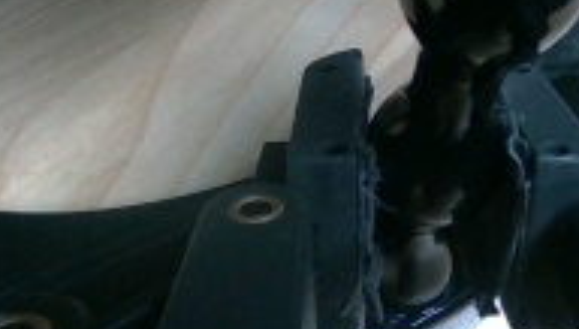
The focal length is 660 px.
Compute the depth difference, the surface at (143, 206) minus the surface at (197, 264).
5.6cm
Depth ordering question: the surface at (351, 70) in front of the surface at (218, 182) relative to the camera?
yes
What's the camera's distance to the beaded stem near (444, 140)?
8.2cm
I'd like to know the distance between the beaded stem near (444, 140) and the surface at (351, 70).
2.3cm
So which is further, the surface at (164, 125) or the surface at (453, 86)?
the surface at (164, 125)
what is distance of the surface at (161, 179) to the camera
13.5cm
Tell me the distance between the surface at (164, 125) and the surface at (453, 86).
8.0cm
